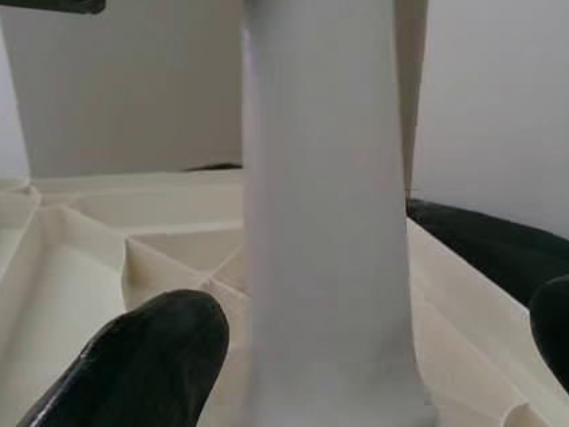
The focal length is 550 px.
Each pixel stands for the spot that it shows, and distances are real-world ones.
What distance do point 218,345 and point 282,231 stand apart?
2.4cm

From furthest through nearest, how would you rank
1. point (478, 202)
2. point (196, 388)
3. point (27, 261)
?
point (478, 202), point (27, 261), point (196, 388)

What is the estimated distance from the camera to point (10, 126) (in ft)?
2.75

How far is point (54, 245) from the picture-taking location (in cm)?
41.3

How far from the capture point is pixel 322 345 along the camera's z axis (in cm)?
9.5

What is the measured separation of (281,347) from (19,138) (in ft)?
2.74

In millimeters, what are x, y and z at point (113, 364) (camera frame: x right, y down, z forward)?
(-21, 19, 69)

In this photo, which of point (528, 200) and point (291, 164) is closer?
point (291, 164)

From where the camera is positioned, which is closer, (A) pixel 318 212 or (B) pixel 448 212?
(A) pixel 318 212

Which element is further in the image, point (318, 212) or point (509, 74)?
point (509, 74)

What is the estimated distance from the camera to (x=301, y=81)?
0.317 feet

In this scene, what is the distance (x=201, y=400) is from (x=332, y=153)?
47 millimetres

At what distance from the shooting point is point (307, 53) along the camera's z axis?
0.318ft

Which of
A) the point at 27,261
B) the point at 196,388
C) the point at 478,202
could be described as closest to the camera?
the point at 196,388

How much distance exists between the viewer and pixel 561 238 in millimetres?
467

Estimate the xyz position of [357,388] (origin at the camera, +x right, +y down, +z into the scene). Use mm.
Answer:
(13, 31, 92)

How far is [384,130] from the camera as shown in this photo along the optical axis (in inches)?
3.82

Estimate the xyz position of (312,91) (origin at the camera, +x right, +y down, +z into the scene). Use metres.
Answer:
(0.005, -0.021, 0.096)

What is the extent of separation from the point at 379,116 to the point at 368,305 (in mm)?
34

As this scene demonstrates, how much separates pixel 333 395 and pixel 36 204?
16.68 inches

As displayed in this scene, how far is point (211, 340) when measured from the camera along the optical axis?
0.09 metres

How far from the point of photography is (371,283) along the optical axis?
9.8 centimetres

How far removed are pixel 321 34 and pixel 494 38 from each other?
0.46 metres
